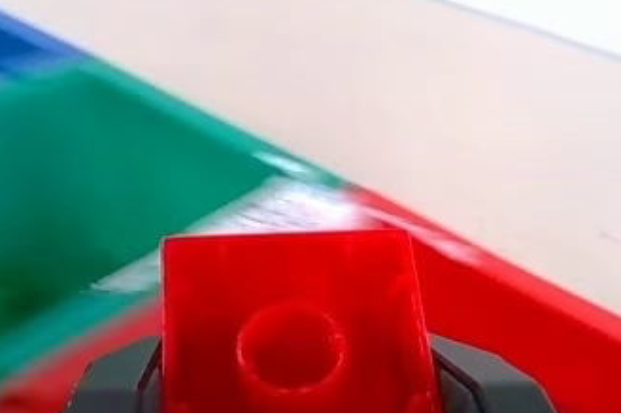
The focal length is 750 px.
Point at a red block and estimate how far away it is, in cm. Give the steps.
Pixel: (301, 381)
Endpoints: (162, 382), (432, 372)
Apparent span = √((432 - 162)² + (382 - 372)²) = 270 px
Physical span ≈ 3.0 cm
Distance from the camera = focal length × physical span / apparent span = 750 × 3.0 / 270 = 8.3 cm
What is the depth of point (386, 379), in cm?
8.3
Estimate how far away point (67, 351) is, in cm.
15.1
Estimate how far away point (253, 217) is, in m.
0.201
